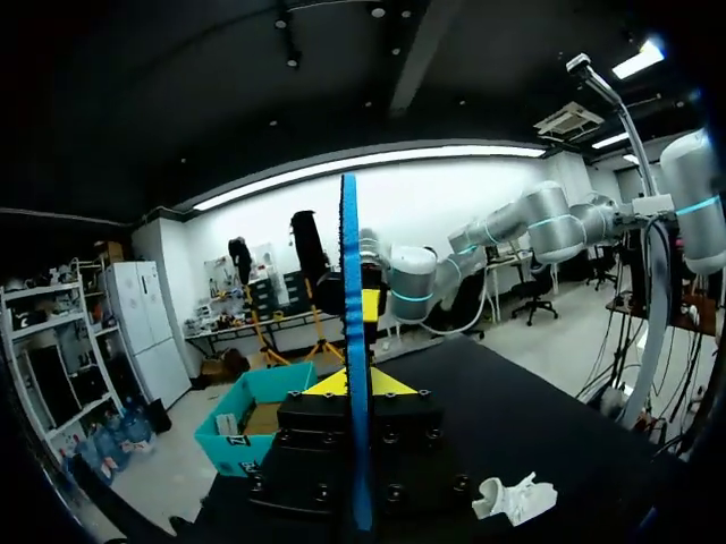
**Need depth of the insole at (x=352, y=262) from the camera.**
roughly 0.09 meters

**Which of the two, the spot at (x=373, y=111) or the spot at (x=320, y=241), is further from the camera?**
the spot at (x=373, y=111)

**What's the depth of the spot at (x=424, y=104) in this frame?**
roughly 2.81 meters

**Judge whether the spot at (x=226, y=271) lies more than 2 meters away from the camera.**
yes

